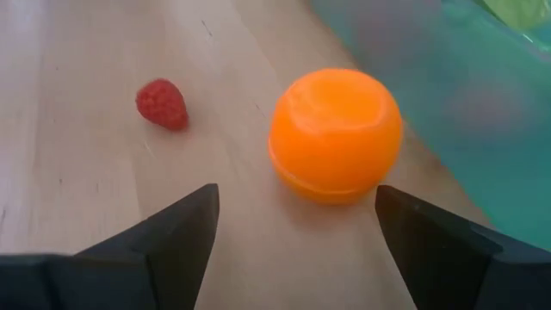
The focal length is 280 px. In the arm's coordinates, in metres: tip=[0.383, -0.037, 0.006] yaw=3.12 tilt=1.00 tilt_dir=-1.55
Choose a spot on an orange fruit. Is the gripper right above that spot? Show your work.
Orange fruit: at (336, 133)
Spot straight below the gripper: (300, 221)
Error right in the picture ≈ 0.012 m
Error up in the picture ≈ 0.013 m
Picture right, in the arm's axes = (cos(yaw), sin(yaw)) = (cos(3.12), sin(3.12)) = (-1.000, 0.022)
Picture up, in the arm's axes = (-sin(yaw), cos(yaw)) = (-0.022, -1.000)
Move = error right × picture right + error up × picture up = 0.012 × (-1.000, 0.022) + 0.013 × (-0.022, -1.000) = (-0.012, -0.013) m
Goal = tip + move = (0.383, -0.037) + (-0.012, -0.013) = (0.371, -0.050) m
Distance to move = √((-0.012)² + (-0.013)²) = 0.018 m
Lined up (within 0.02 m)? 0.018 < 0.02, so yes
